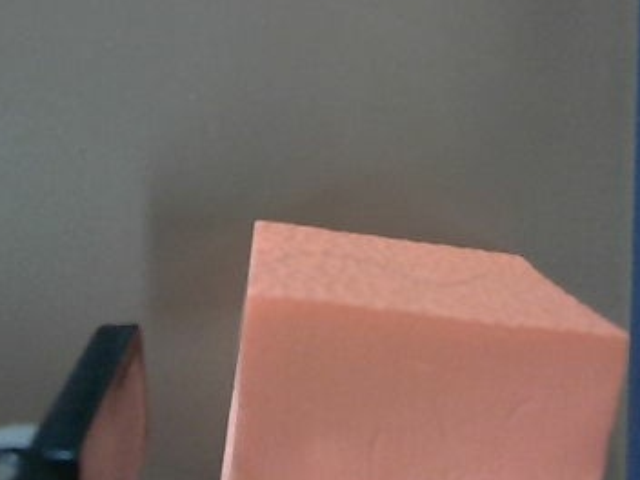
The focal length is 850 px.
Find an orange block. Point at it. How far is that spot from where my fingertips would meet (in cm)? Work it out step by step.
Where the fingertips would meet: at (396, 349), depth ≈ 15.9 cm
Orange block: at (426, 399), depth ≈ 12.7 cm
Ahead = object depth − fingertip depth = 12.7 − 15.9 = -3.2 cm
Right of the fingertips ≈ 0.2 cm
Down from the fingertips ≈ 0.0 cm
Distance = √(ahead² + right² + down²) = √((-3.2)² + 0.2² + 0.0²) = 3.2 cm
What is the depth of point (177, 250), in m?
0.183
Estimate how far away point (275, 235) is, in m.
0.172
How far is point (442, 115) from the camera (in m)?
0.185
